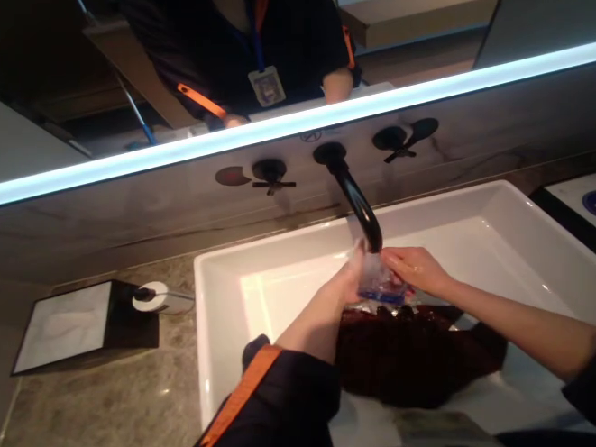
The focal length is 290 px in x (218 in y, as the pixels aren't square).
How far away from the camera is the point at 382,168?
0.552 meters

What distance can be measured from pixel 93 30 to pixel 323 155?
224.3cm

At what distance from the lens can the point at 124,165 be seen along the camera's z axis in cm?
34.0

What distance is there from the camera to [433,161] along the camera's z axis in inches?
22.12

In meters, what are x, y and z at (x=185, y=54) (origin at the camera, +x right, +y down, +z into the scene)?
(-0.230, -0.455, 0.530)

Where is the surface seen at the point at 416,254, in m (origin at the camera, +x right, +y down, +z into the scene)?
(0.170, 0.057, 0.422)

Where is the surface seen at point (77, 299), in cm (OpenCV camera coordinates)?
(-38.2, 16.9, 56.8)

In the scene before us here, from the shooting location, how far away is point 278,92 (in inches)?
26.20

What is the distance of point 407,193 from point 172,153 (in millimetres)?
536

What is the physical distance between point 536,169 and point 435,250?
40.5cm

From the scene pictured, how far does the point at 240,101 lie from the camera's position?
64.3 centimetres

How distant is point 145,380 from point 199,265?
1.009 ft

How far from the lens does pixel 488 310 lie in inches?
13.75

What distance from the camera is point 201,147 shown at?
13.15 inches

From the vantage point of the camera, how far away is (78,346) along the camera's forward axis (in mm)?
529

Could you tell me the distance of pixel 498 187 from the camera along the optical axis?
516mm

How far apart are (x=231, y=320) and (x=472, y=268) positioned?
47.1cm

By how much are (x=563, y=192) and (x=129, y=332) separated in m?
0.964
